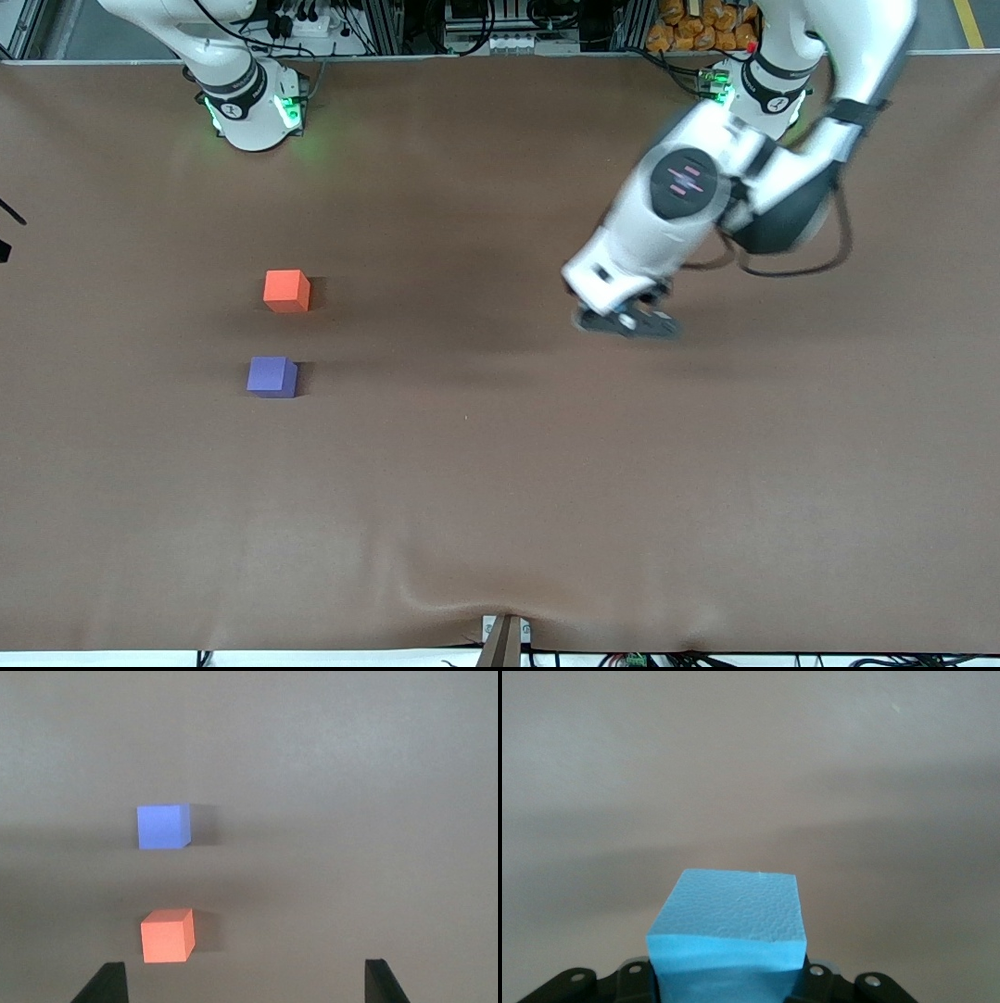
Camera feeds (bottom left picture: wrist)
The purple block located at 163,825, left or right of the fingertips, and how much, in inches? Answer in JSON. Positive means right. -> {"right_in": -5.4}
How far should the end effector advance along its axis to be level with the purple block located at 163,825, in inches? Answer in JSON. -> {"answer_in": 15.9}
